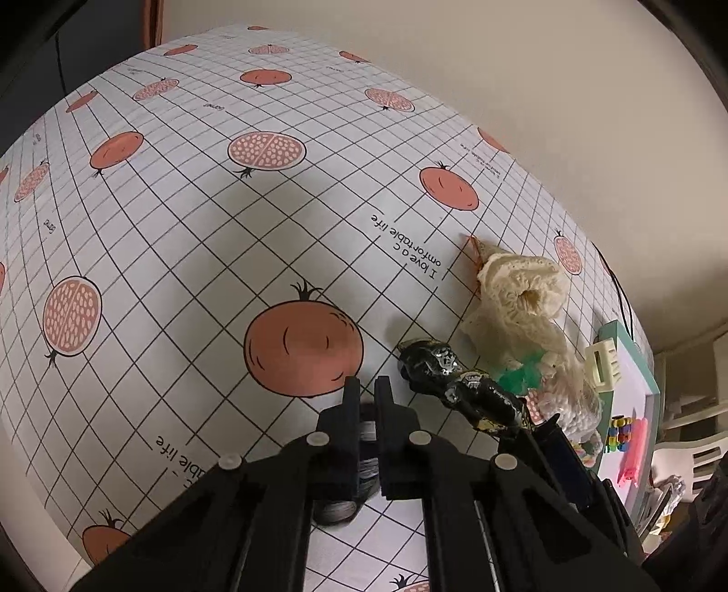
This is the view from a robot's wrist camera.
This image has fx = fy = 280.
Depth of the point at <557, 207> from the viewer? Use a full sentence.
The distance between the lens and the point at <557, 207> is 33.3 cm.
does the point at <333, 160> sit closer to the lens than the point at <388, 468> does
nope
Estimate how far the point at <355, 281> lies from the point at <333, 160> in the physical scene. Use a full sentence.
The point at <333, 160> and the point at <355, 281> are 12.3 cm apart.
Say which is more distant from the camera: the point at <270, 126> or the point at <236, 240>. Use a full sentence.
Of the point at <270, 126> and the point at <236, 240>, the camera is farther from the point at <270, 126>.
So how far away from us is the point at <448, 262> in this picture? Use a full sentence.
Measured from the camera, the point at <448, 262> is 21.8 cm away.
